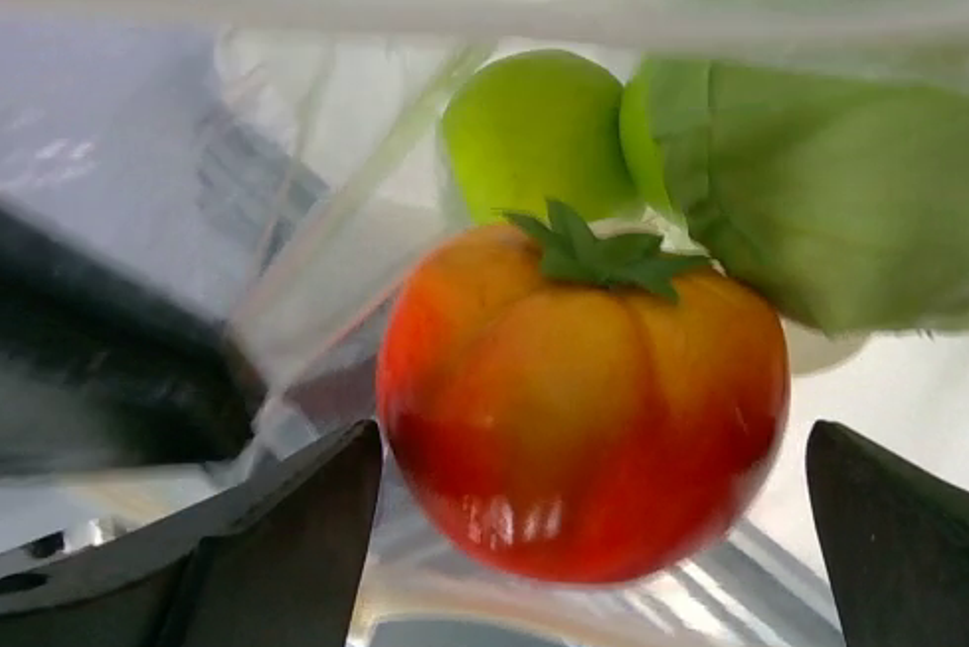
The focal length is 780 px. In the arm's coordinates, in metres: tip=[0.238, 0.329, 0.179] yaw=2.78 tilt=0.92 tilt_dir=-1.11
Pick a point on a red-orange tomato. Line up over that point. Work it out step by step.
Red-orange tomato: at (582, 432)
Going straight down, the gripper lands at: (592, 437)
Error right in the image ≈ 0.013 m
Error up in the image ≈ 0.010 m
Image right, in the arm's axes = (cos(yaw), sin(yaw)) = (cos(2.78), sin(2.78)) = (-0.935, 0.354)
Image up, in the arm's axes = (-sin(yaw), cos(yaw)) = (-0.354, -0.935)
Move = error right × image right + error up × image up = 0.013 × (-0.935, 0.354) + 0.010 × (-0.354, -0.935) = (-0.016, -0.005) m
Target = tip + move = (0.238, 0.329) + (-0.016, -0.005) = (0.222, 0.324) m
Distance to move = √((-0.016)² + (-0.005)²) = 0.017 m
Lined up before moving (within 0.02 m)? 0.017 < 0.02, so yes
